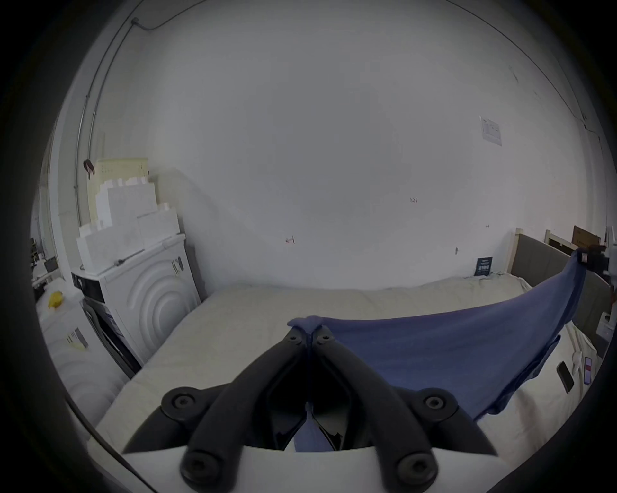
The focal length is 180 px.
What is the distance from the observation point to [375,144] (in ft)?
2.48

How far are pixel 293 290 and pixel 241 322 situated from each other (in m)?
0.35

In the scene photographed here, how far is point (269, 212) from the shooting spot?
0.91 metres

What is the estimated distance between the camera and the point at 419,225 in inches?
33.75

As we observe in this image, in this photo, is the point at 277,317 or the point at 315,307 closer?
the point at 277,317

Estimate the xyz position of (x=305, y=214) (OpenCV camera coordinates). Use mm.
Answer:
(-18, -163, 897)

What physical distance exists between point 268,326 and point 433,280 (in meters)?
0.96

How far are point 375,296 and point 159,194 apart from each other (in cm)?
146.8

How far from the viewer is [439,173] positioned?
2.484 ft

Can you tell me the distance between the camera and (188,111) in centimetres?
74.1

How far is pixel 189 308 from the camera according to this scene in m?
0.87

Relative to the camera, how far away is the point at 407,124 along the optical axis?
0.70 meters

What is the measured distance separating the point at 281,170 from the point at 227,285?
76.4cm

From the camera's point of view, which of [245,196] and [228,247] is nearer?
[245,196]

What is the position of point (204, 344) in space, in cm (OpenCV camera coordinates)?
(-39.5, 36.8, 55.5)

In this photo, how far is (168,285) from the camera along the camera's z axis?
730 mm

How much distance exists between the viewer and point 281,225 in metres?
0.92

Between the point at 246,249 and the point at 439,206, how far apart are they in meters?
1.09

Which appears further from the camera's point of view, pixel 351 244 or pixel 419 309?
pixel 351 244

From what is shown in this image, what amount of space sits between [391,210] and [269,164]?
0.65m

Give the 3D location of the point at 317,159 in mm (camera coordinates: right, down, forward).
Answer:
(41, -419, 807)
